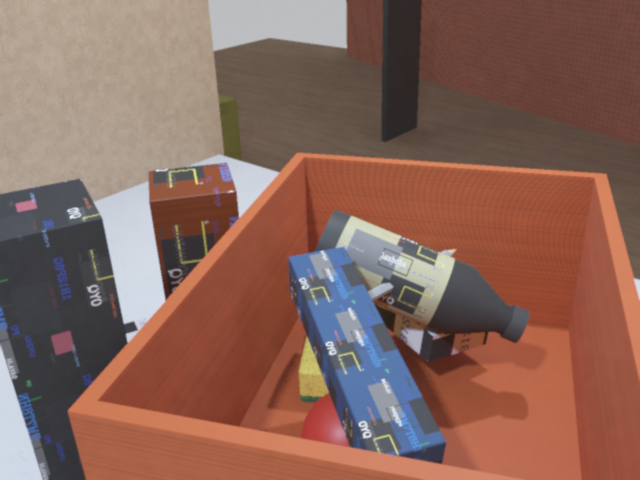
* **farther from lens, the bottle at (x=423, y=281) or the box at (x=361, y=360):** the bottle
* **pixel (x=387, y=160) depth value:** 65.7 cm
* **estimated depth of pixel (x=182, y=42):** 105.8 cm
